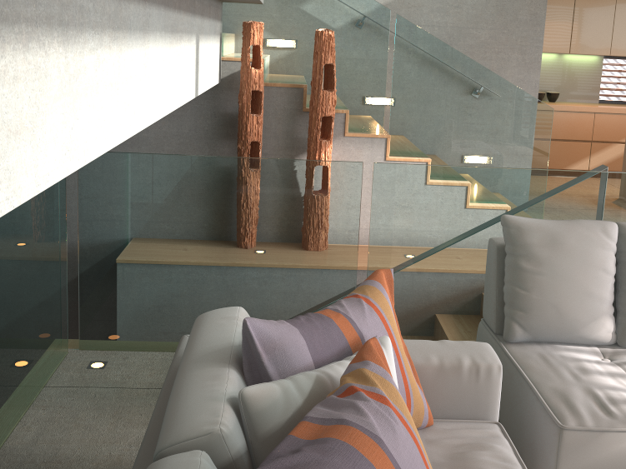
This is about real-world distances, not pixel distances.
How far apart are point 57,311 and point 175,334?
1.84 ft

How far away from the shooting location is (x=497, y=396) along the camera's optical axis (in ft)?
7.69

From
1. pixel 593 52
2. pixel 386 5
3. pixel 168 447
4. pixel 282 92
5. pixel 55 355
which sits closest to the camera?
pixel 168 447

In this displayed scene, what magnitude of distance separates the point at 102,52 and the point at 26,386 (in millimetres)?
1680

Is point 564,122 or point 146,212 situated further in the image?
point 564,122

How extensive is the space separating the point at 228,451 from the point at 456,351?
1.06m

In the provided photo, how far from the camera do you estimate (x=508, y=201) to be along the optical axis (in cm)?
355

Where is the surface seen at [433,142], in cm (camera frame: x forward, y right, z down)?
(560, 92, -71)

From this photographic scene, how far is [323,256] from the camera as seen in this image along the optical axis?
3594mm

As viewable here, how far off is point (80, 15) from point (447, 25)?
17.8ft

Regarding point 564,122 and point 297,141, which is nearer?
point 297,141

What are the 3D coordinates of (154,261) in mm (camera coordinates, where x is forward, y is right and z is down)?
(3573, -755, 128)

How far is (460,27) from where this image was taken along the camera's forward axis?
6660mm

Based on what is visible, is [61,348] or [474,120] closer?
[61,348]

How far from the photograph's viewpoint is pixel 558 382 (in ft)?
8.51

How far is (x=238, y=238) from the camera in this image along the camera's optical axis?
356 centimetres

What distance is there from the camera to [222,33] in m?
5.34

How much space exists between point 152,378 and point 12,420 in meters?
0.64

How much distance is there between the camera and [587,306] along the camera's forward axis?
2.90m

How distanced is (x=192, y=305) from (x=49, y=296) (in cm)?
66

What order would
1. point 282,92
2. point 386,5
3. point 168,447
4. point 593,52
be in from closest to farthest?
1. point 168,447
2. point 282,92
3. point 386,5
4. point 593,52

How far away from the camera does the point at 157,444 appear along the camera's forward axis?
5.10ft

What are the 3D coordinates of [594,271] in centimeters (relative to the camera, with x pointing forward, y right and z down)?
(290, 111, 15)
